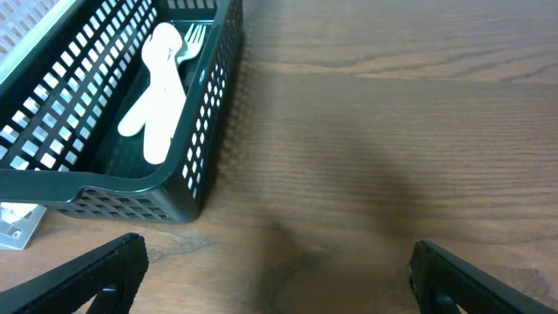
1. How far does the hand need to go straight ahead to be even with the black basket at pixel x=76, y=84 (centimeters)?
15.6 centimeters
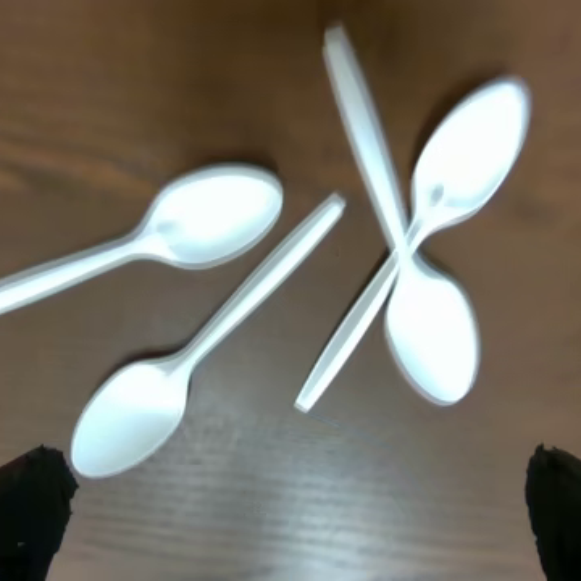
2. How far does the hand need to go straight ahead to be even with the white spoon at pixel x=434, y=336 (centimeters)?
14.0 centimeters
